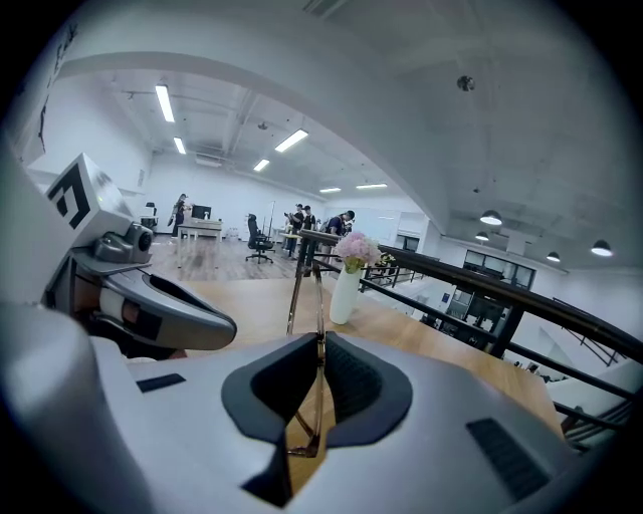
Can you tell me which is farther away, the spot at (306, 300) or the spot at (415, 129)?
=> The spot at (415, 129) is farther.
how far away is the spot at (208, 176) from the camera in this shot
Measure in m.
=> I'd say 4.27 metres.
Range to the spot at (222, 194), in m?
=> Around 4.69 metres.
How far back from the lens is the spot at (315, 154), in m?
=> 3.99 metres, roughly.
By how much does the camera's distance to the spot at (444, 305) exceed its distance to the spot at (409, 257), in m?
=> Roughly 3.94 metres farther from the camera.
